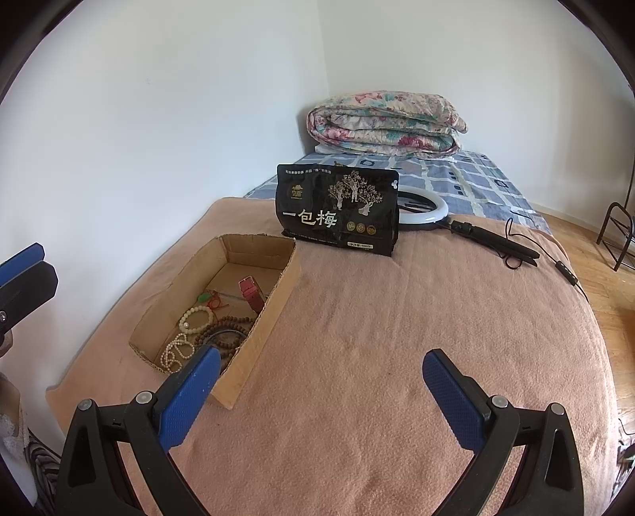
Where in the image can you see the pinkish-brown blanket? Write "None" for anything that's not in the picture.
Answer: (417, 337)
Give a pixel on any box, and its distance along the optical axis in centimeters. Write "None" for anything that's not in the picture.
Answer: (274, 293), 29.7cm
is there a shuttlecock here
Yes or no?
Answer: No.
